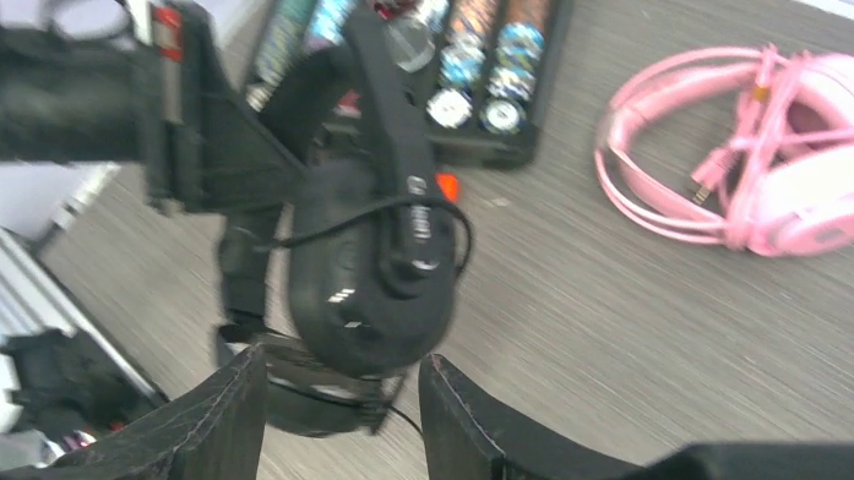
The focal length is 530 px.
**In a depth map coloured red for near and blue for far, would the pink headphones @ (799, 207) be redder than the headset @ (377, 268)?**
no

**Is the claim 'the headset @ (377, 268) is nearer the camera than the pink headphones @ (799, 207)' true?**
yes

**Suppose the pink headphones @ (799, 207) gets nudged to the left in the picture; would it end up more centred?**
yes

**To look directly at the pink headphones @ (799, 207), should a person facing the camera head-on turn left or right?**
left

